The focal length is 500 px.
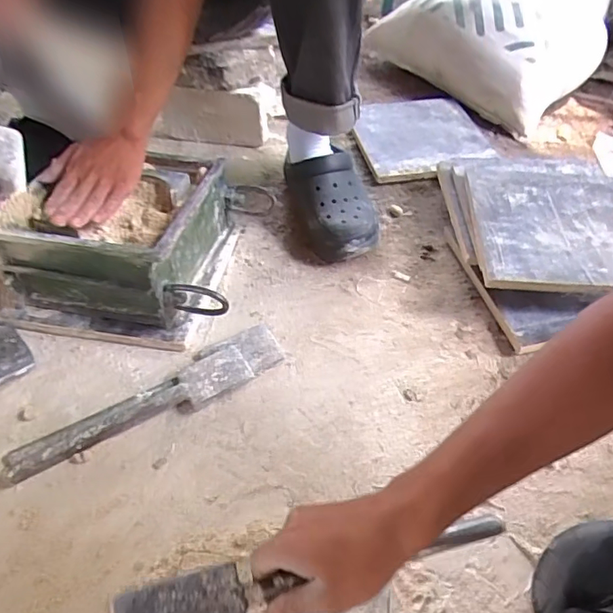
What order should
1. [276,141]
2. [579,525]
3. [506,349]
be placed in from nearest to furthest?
[579,525] < [506,349] < [276,141]

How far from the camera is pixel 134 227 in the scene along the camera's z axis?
0.656 m

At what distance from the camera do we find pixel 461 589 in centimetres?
47.1

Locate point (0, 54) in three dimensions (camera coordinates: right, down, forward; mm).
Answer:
(-499, -412, 886)

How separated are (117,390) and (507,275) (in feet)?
1.645

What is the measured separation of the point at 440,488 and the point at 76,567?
1.230ft

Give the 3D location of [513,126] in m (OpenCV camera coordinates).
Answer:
(0.426, -0.366, 1.020)

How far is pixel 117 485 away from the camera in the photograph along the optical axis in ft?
1.792

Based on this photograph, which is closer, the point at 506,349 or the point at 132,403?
the point at 132,403

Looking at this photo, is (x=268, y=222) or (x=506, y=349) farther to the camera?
(x=268, y=222)

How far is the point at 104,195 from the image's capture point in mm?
636

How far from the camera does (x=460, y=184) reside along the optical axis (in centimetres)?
79.5

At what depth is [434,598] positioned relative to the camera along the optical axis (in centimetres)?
46.5

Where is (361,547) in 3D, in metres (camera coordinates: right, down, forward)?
(0.038, 0.164, 0.332)

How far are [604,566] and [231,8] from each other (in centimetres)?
81.6

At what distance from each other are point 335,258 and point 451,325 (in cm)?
19.8

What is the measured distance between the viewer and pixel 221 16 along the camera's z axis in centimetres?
75.8

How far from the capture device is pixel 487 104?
1.004 m

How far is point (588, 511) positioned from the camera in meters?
0.518

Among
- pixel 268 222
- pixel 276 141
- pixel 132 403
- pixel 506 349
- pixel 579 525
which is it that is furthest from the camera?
pixel 276 141

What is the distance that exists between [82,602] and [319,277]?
478 millimetres

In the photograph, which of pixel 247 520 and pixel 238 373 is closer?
pixel 247 520

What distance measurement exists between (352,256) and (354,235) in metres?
0.034
